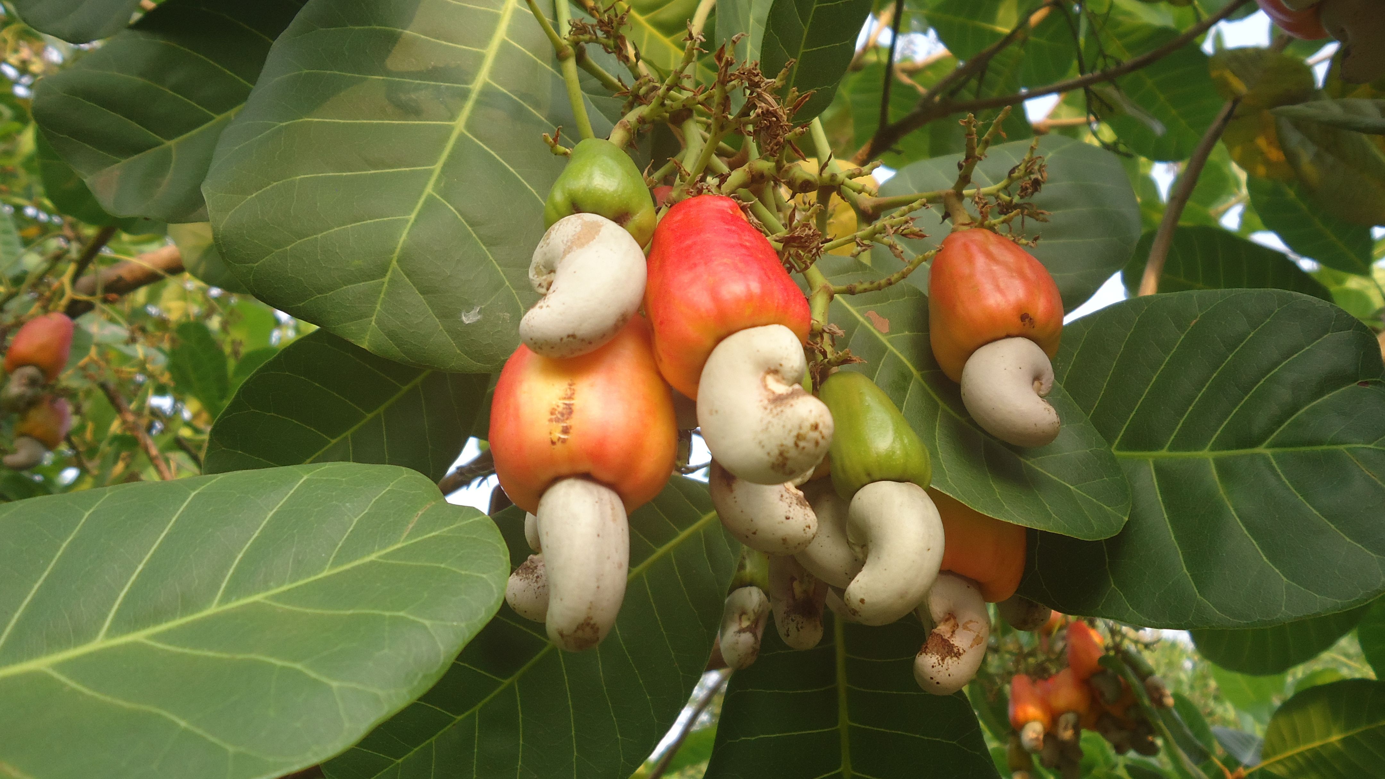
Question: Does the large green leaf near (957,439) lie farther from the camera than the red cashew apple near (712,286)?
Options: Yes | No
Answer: Yes

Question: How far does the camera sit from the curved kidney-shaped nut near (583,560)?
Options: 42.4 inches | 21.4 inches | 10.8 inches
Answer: 10.8 inches

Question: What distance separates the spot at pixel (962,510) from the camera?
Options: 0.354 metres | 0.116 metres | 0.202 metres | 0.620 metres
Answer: 0.354 metres

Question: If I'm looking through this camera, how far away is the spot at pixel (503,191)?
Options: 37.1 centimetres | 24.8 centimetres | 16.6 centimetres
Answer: 37.1 centimetres

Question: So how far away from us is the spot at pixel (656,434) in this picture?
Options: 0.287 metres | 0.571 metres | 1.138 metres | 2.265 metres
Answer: 0.287 metres

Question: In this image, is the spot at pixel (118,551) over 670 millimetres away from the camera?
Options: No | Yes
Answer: No

